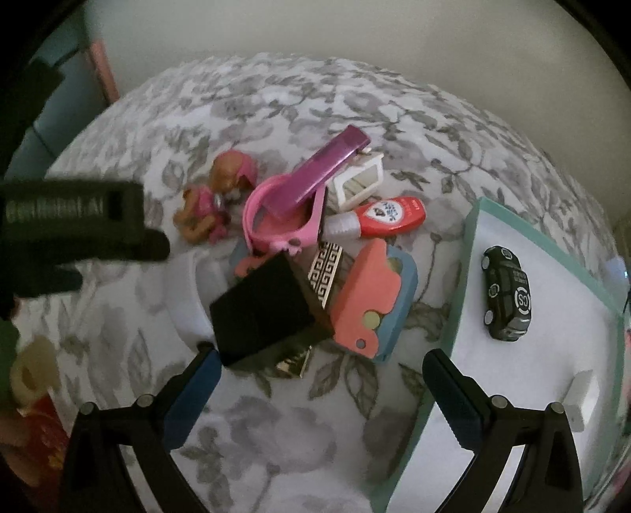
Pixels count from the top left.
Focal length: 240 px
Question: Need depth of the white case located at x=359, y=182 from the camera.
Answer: 16.7 centimetres

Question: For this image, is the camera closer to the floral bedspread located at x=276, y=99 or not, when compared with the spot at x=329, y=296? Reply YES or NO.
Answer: NO

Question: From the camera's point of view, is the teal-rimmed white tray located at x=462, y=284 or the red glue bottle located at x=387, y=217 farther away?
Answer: the red glue bottle

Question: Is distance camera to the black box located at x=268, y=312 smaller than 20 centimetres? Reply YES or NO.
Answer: YES

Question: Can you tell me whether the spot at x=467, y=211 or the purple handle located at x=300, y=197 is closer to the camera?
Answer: the purple handle located at x=300, y=197

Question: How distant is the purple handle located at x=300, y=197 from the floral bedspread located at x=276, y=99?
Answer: 22.7 centimetres

